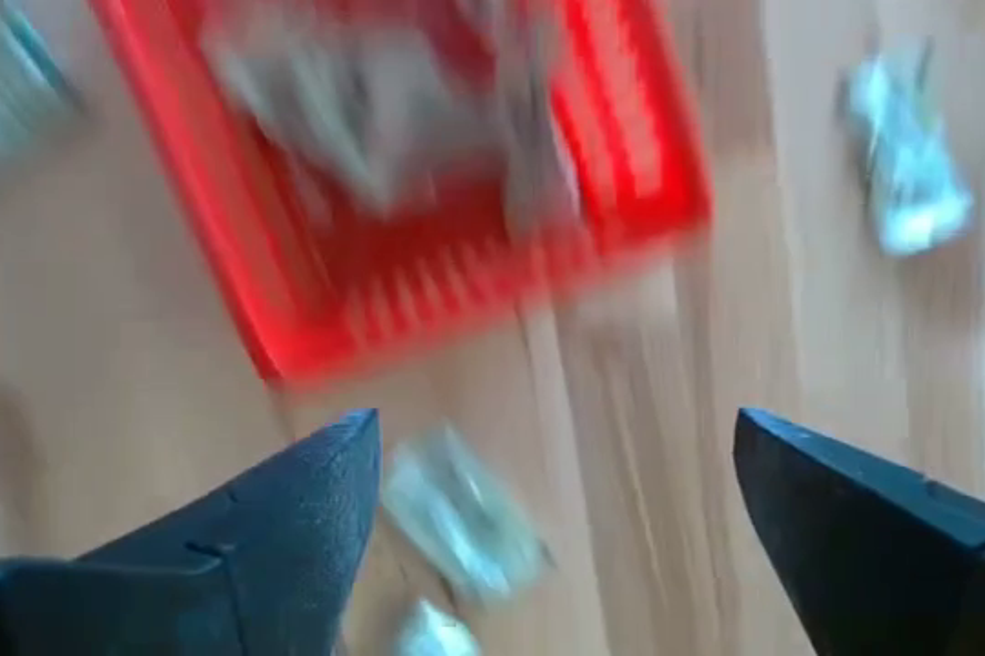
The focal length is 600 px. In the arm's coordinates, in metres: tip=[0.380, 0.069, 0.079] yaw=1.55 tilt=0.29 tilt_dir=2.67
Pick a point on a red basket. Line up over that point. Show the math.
Red basket: pixel (347, 292)
Going straight down, the gripper lands at: (505, 362)
Error right in the image ≈ -0.048 m
Error up in the image ≈ 0.023 m
Image right, in the arm's axes = (cos(yaw), sin(yaw)) = (cos(1.55), sin(1.55)) = (0.021, 1.000)
Image up, in the arm's axes = (-sin(yaw), cos(yaw)) = (-1.000, 0.021)
Move = error right × image right + error up × image up = -0.048 × (0.021, 1.000) + 0.023 × (-1.000, 0.021) = (-0.024, -0.048) m
Goal = tip + move = (0.380, 0.069) + (-0.024, -0.048) = (0.356, 0.021) m
Length of the move = √((-0.024)² + (-0.048)²) = 0.054 m
Lined up to begin with (within 0.02 m)? 0.054 ≥ 0.02, so no
